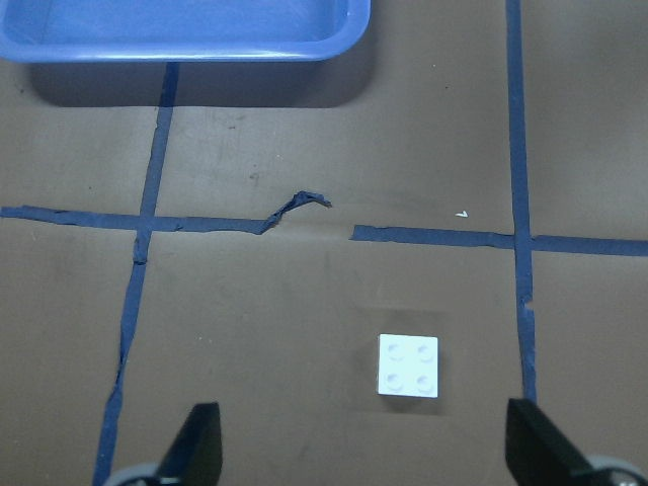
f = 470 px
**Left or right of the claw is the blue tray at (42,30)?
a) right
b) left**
b

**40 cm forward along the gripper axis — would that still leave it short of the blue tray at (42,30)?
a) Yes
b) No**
b

